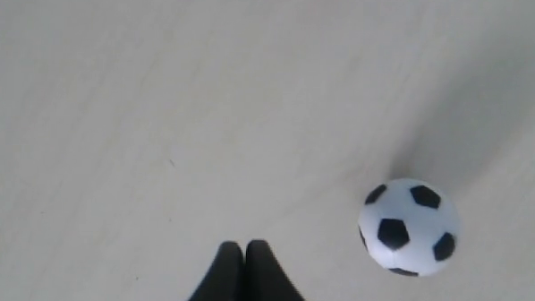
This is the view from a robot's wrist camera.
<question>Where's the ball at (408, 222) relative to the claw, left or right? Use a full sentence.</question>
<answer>Horizontally, the ball at (408, 222) is offset from the gripper to the right.</answer>
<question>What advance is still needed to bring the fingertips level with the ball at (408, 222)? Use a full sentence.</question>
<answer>Measured along the approach axis, the fingertips are short of the ball at (408, 222) by 3.2cm.</answer>
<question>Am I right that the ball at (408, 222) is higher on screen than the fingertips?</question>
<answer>Yes.</answer>
